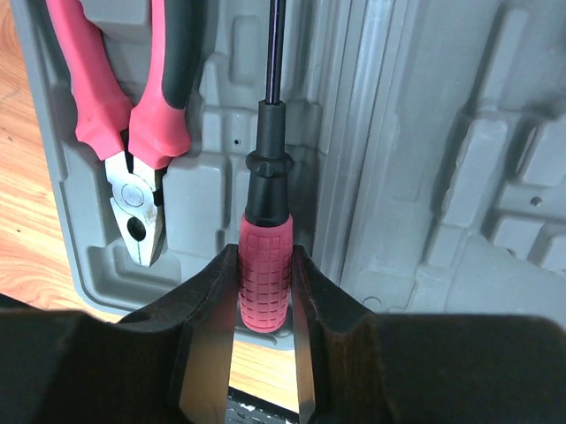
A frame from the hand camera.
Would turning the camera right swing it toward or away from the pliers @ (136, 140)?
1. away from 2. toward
1
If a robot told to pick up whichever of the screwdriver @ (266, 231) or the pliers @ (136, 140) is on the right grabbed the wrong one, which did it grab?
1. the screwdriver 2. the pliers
2
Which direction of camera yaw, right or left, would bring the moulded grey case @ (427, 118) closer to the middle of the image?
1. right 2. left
1
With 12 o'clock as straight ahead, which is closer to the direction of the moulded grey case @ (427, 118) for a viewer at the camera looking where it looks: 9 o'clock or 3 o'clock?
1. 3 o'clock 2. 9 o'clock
1
